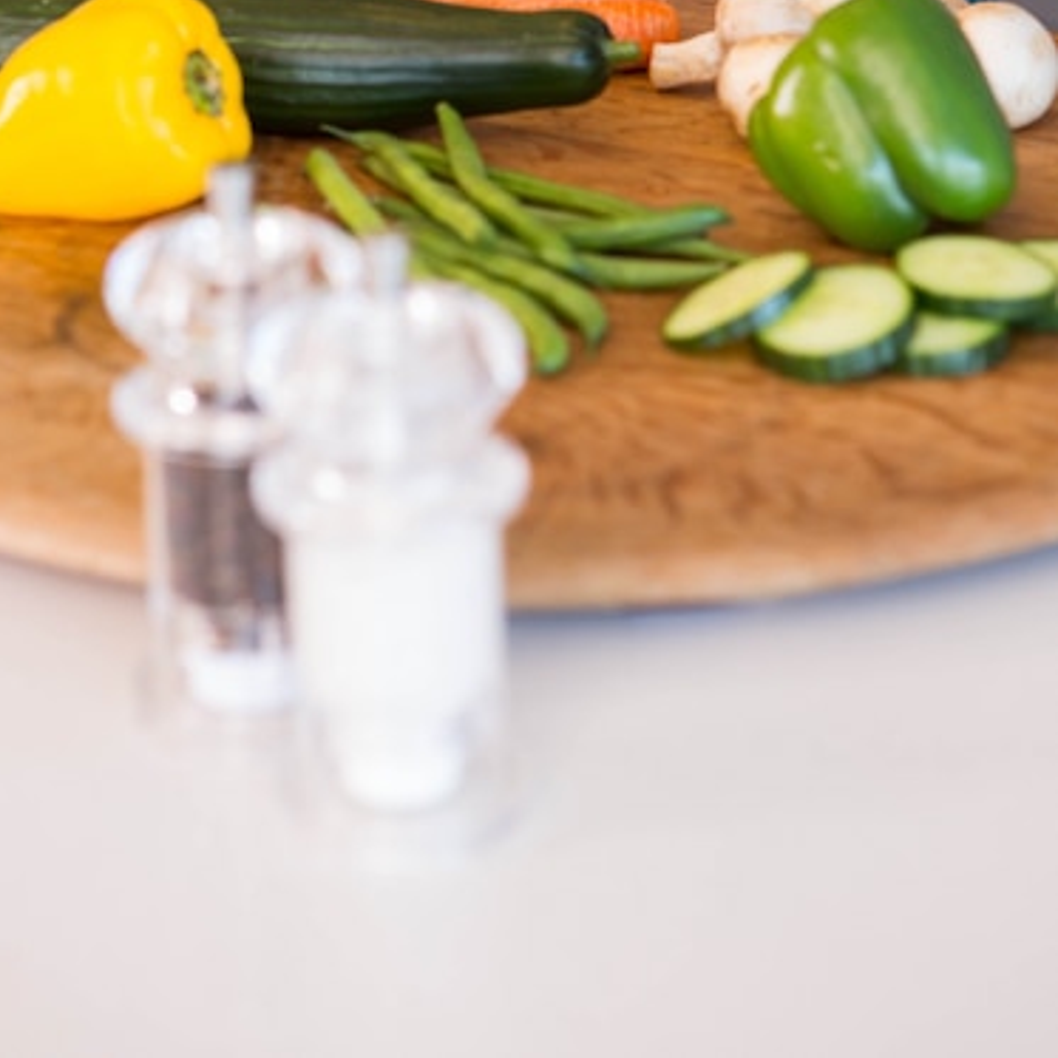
Physically, the glass salt shaker located at 398,543 is about fifteen centimetres in length.
In reality, the glass salt shaker located at 398,543 is five centimetres wide.
Comparing the glass salt shaker located at 398,543 with the yellow bell pepper located at 109,112, the nearer to the camera is the glass salt shaker.
